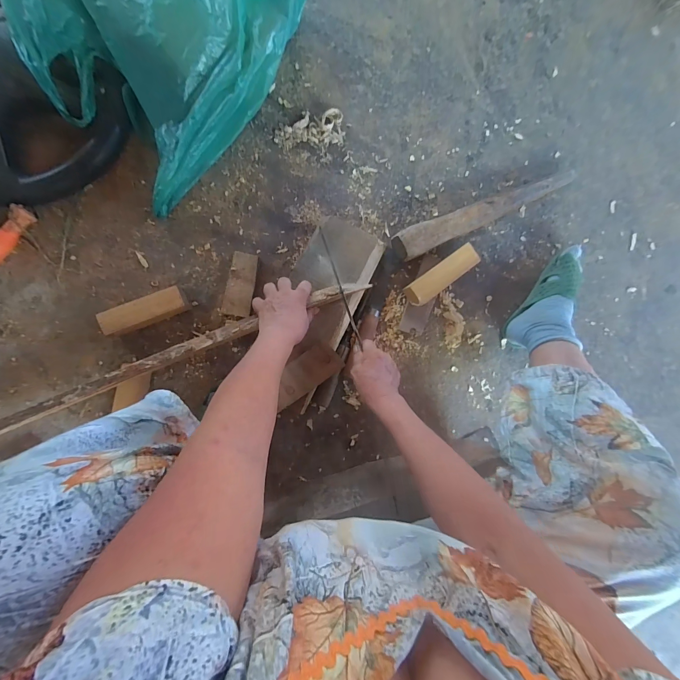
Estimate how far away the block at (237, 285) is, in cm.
56.2
